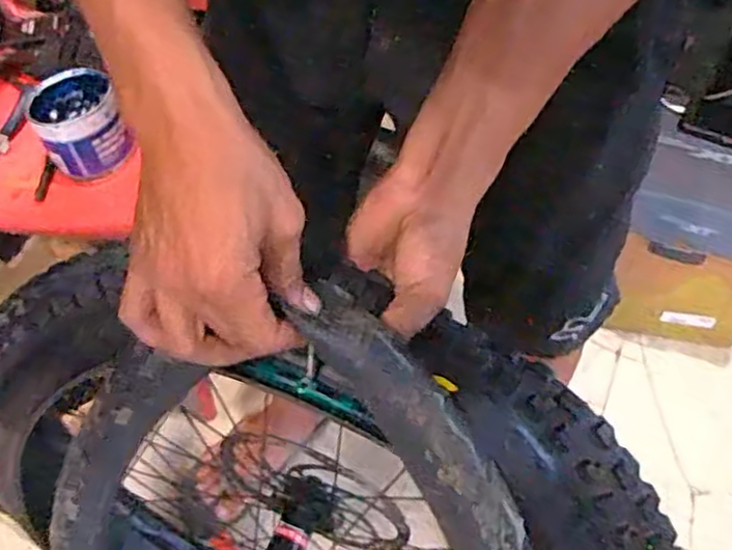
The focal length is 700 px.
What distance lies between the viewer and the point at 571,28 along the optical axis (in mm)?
388

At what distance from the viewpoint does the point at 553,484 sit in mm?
432

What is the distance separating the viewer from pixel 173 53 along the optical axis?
32.5 cm

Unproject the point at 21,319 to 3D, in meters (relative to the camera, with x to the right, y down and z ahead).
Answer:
(-0.250, 0.030, 0.487)

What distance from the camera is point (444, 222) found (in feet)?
1.432

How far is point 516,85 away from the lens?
0.407 m

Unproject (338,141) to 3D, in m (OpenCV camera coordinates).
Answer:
(-0.025, -0.109, 0.562)

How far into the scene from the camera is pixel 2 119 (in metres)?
0.844

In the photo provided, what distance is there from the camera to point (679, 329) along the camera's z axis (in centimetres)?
114.8

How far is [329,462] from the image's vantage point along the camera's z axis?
0.636 metres

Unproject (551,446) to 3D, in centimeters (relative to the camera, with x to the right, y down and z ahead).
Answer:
(10.5, 9.8, 42.9)

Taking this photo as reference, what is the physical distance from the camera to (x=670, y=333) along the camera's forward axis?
1150 millimetres
